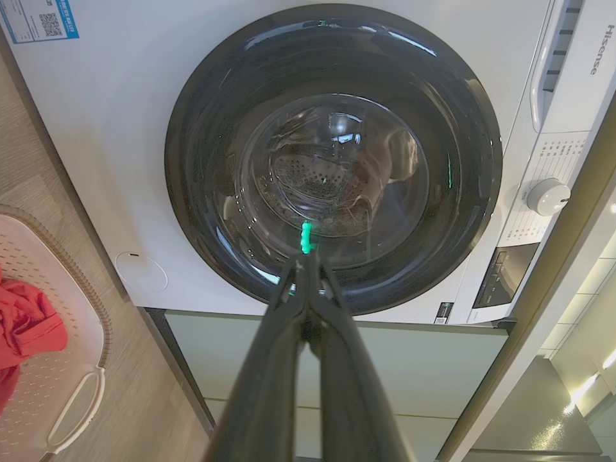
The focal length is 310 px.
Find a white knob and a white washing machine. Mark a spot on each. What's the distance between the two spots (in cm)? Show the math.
White knob: pixel (548, 196), depth ~ 42.2 cm
White washing machine: pixel (385, 120), depth ~ 42.1 cm
Gap across the image ~ 24.7 cm
Depth gap = 42.2 - 42.1 = 0.1 cm
Distance = sqrt(gap across the image**2 + depth gap**2) = sqrt(24.7**2 + 0.1**2) = 24.7 cm
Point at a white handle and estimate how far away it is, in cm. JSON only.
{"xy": [55, 446], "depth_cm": 36.4}
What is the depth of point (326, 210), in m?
0.522
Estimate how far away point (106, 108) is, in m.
0.444
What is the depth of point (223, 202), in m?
0.484
